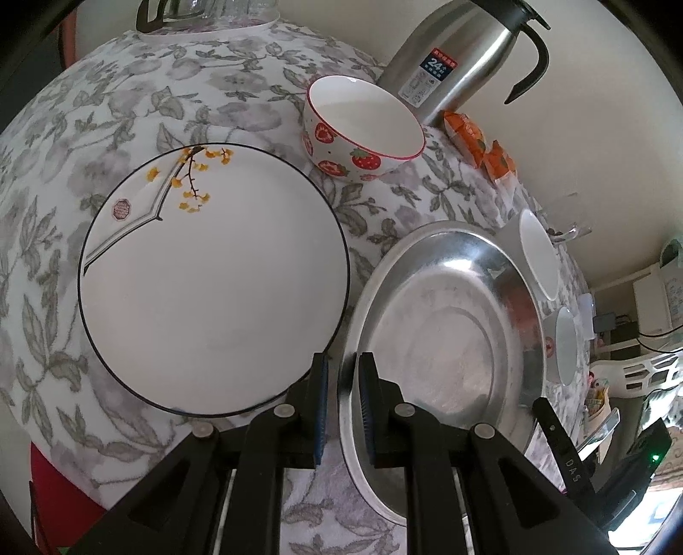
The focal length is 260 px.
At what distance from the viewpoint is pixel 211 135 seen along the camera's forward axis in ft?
0.600

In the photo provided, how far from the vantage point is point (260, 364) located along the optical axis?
0.507ft

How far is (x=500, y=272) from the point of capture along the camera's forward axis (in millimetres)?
207

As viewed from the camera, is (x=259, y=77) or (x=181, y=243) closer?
(x=181, y=243)

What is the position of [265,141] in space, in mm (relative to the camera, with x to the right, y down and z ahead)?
(-68, -139, 204)

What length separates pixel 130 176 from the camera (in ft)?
0.409

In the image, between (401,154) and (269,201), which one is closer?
(269,201)

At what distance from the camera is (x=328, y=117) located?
23.5 centimetres

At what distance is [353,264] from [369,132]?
0.519 feet

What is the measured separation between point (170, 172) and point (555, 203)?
579mm

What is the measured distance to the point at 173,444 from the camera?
0.126 metres

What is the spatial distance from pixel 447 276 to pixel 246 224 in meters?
0.160

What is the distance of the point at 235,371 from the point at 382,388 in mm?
101

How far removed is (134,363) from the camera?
0.392 feet

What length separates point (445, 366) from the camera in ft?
0.615

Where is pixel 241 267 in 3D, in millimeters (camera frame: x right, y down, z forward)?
(-69, -18, 174)

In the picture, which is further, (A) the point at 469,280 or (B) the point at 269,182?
(A) the point at 469,280
